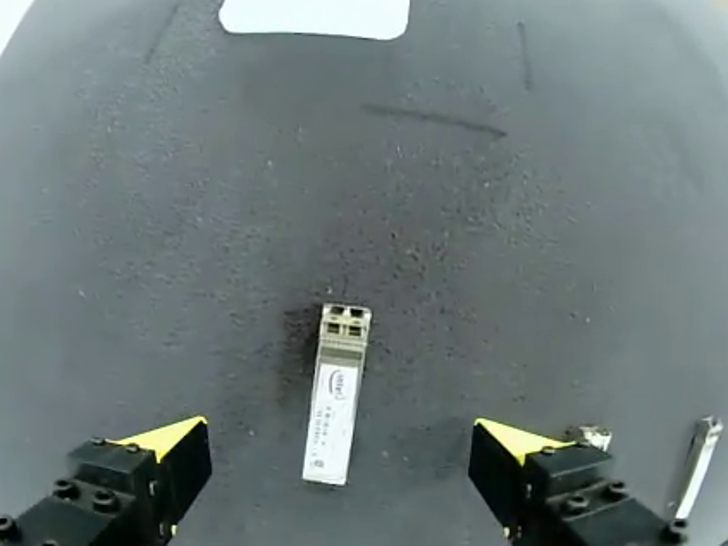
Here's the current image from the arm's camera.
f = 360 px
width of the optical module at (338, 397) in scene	14 millimetres.
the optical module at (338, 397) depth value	106 millimetres.
